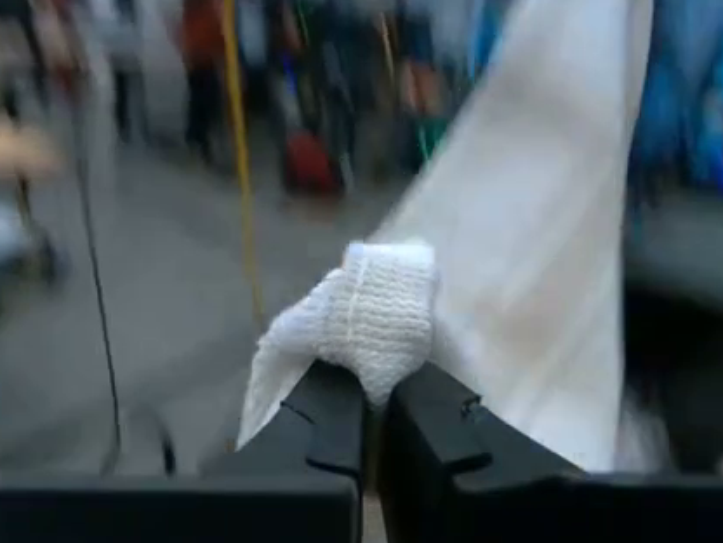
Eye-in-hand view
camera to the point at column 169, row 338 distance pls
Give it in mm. approximately 2499 millimetres
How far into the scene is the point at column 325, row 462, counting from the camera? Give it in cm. approximately 6.1 centimetres
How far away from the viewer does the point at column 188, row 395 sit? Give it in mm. approximately 2147 millimetres
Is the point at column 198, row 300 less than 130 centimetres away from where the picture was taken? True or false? false
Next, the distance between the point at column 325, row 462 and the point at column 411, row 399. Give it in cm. approximately 2.0 centimetres
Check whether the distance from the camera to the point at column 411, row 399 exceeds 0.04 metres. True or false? true
